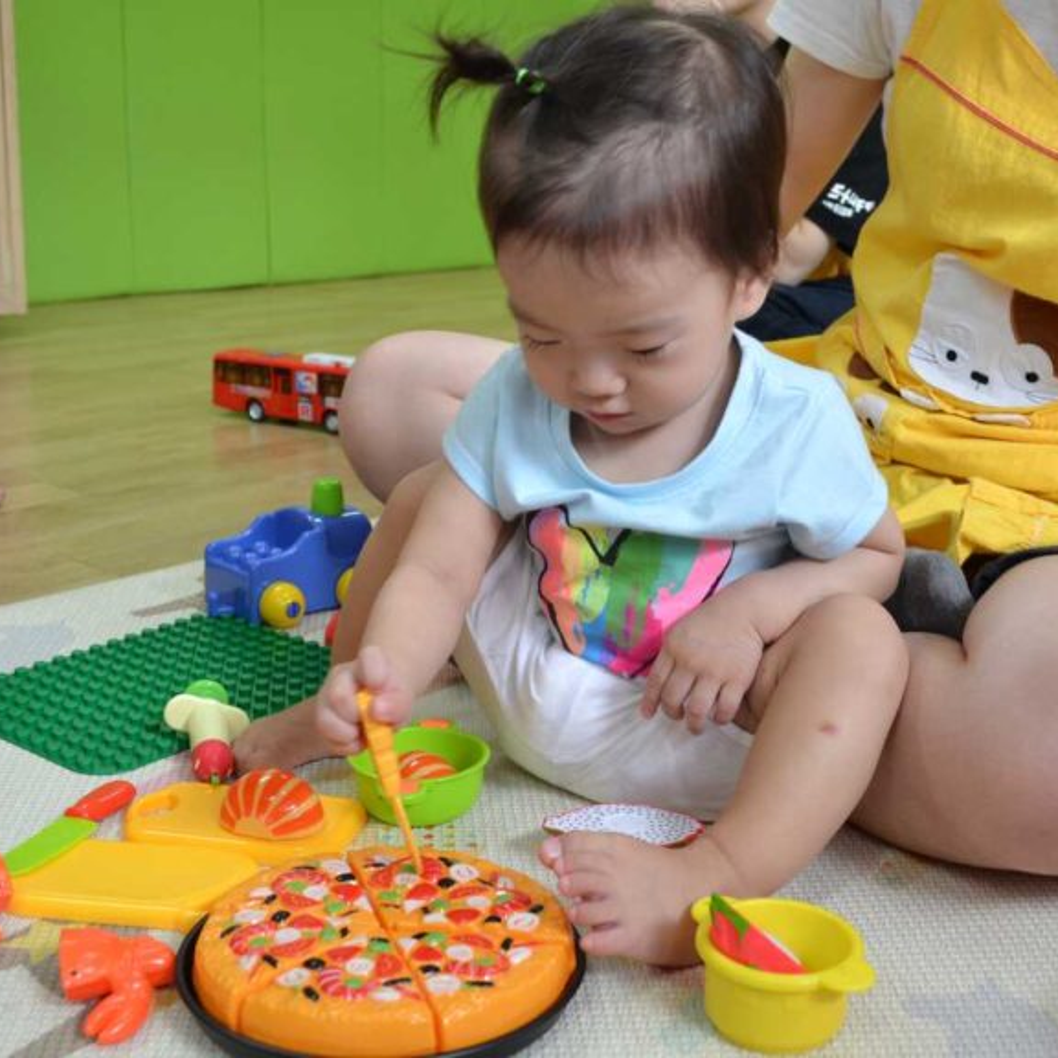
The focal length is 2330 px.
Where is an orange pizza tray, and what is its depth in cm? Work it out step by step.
Position in the image: (267, 1051)
Edges: (180, 998), (553, 1025)
Span in the image = √((553 − 180)² + (1025 − 998)²) = 374 px
Actual span ≈ 17.4 cm
Distance from the camera = focal length × actual span ÷ span in the image = 2330 × 17.4 ÷ 374 = 108.4 cm
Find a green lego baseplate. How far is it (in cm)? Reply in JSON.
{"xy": [138, 689], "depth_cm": 147.9}
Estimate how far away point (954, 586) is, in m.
1.35
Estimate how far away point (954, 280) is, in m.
1.40
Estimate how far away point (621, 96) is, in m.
1.18
